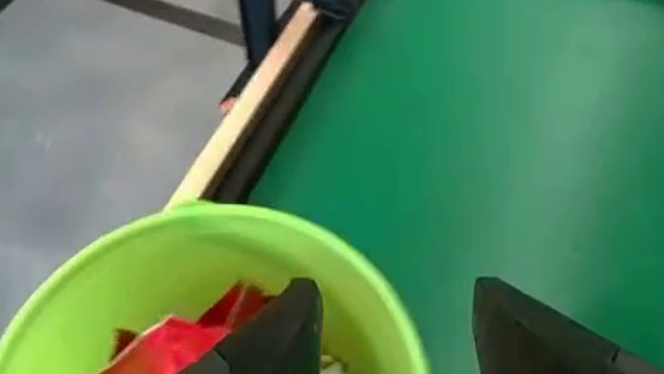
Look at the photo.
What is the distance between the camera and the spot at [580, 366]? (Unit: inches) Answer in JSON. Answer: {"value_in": 2.6}
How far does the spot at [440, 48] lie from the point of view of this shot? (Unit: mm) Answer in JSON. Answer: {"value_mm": 414}
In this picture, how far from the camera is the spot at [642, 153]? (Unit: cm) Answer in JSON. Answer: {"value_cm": 36.5}
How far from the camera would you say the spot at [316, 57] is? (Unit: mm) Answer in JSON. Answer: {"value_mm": 393}
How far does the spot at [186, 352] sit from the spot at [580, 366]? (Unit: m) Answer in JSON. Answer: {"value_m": 0.149}
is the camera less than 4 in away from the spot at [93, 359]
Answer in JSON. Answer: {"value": false}
